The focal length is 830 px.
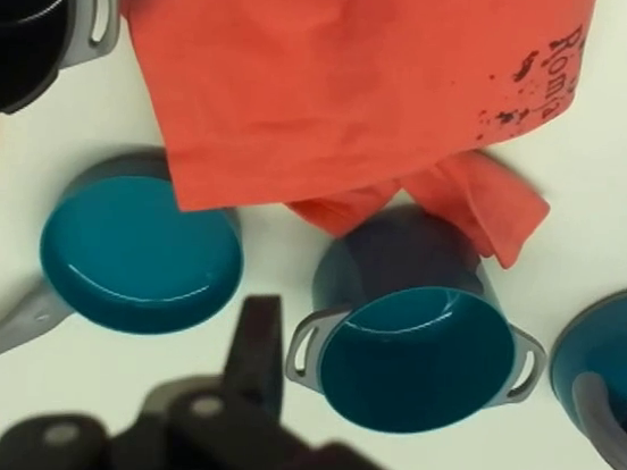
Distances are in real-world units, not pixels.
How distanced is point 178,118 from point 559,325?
31.3cm

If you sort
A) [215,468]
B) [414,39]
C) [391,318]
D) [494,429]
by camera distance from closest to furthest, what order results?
1. [215,468]
2. [414,39]
3. [391,318]
4. [494,429]

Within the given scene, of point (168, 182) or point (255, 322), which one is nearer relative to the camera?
point (255, 322)

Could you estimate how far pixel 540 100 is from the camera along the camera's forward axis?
0.41 m

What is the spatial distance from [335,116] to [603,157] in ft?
0.62

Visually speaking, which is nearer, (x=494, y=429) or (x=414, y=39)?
(x=414, y=39)

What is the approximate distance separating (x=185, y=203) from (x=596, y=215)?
0.26 m

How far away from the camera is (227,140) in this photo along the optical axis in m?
0.41

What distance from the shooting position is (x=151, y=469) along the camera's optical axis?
0.11 meters

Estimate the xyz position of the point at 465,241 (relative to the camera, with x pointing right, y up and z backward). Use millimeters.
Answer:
(90, -4, -492)

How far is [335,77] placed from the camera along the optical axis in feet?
1.27

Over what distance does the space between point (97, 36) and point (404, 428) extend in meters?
0.29

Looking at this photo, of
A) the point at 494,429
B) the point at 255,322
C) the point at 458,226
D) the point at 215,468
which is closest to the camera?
the point at 215,468

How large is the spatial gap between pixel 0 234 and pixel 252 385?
409 mm

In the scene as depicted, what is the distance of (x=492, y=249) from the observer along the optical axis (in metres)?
0.49

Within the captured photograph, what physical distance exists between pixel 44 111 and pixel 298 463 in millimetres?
393

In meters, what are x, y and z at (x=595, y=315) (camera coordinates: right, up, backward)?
(0.190, -0.054, -0.557)

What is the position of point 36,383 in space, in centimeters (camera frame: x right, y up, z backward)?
(-18.6, -10.0, -56.9)

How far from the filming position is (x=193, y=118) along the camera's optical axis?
1.321 feet

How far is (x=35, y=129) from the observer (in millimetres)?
457

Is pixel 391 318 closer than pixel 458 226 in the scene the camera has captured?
No

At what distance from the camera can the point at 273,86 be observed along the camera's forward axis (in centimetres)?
39.1

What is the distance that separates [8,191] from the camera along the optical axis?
478mm
